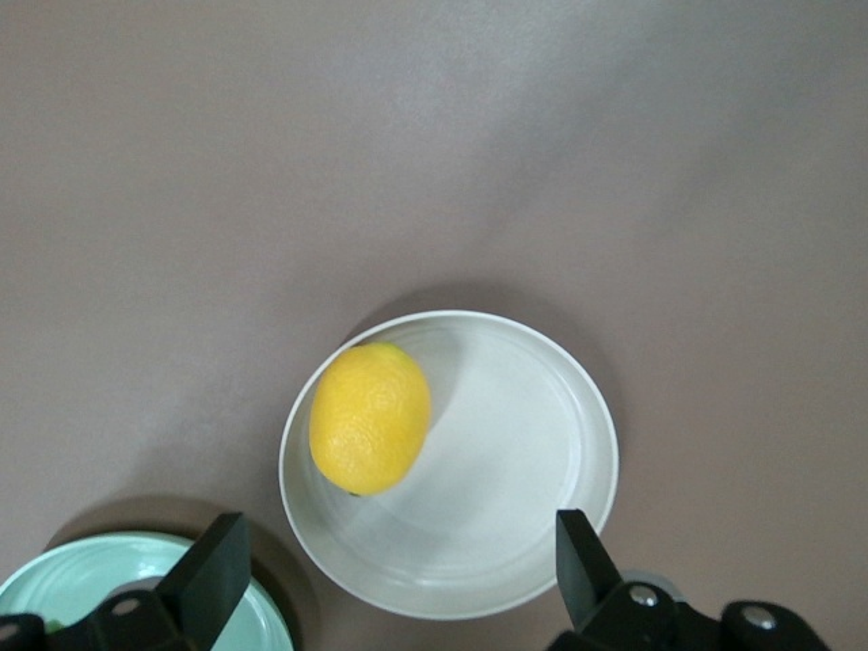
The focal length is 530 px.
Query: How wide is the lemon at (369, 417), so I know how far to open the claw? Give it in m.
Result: 0.064 m
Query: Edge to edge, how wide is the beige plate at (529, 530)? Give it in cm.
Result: 20.3 cm
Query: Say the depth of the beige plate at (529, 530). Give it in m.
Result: 0.340 m
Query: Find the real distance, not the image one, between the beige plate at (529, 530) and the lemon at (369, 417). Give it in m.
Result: 0.148 m
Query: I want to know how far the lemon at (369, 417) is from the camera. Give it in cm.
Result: 26.6 cm
